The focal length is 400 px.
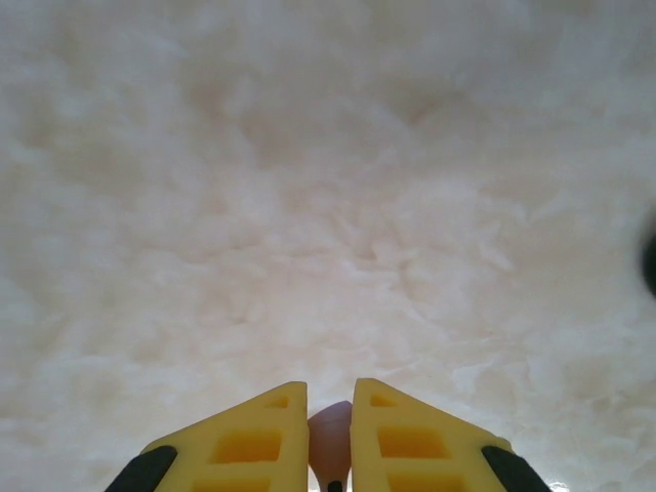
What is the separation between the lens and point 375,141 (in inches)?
8.81

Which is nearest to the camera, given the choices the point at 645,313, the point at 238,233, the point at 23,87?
the point at 645,313

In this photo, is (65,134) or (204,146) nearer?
(204,146)

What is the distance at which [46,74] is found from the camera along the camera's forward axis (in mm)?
280

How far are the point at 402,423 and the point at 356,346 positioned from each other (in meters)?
0.156

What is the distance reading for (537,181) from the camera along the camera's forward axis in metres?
0.204

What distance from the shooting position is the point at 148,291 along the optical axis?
0.846ft

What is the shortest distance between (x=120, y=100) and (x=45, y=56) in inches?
2.88

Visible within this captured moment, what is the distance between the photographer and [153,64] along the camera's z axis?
0.259 metres

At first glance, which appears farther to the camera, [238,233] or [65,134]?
[65,134]

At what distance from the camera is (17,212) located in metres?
0.285

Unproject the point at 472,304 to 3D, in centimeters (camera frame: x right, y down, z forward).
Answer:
(7.5, 2.9, 21.1)

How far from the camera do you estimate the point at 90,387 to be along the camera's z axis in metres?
0.268

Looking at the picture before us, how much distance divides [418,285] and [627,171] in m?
0.115

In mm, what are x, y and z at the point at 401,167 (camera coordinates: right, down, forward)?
(40, -45, 220)

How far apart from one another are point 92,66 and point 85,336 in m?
0.183

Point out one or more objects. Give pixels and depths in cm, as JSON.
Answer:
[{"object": "pale marbled counter", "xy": [328, 205], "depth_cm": 23.0}, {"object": "small pinkish stemmed earbud", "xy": [330, 436], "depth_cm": 8.7}]

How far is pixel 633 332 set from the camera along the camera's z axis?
7.58 inches
